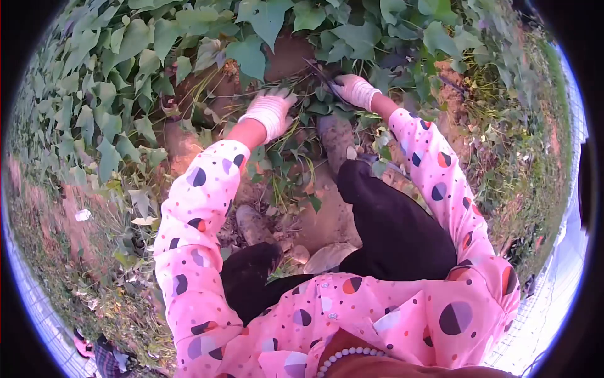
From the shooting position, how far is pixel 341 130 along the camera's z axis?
0.502 m

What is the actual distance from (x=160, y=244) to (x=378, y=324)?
0.892 ft

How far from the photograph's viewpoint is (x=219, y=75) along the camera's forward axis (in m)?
0.470

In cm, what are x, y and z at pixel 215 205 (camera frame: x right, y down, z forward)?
(-11.8, 2.6, 25.7)

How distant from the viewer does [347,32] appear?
1.054 ft

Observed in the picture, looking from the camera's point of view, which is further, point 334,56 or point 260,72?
point 334,56

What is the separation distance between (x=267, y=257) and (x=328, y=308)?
1.114 feet

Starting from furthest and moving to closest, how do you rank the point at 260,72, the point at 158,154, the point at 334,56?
1. the point at 158,154
2. the point at 334,56
3. the point at 260,72

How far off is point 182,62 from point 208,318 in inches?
19.10

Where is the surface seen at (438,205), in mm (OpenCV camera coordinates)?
(214, 28, 237)

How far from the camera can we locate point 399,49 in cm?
35.4

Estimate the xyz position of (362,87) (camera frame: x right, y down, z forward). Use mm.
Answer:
(142, -221, 371)

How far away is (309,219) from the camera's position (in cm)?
71.9

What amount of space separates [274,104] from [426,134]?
0.294 m

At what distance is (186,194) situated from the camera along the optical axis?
23.6cm

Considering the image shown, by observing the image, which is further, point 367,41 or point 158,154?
point 158,154

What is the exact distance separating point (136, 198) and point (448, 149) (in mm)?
755

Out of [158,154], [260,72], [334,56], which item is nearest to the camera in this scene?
[260,72]

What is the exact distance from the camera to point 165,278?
7.05 inches

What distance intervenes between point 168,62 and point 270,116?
0.351m

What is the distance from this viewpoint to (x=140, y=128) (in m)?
0.364

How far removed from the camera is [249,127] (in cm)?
31.3
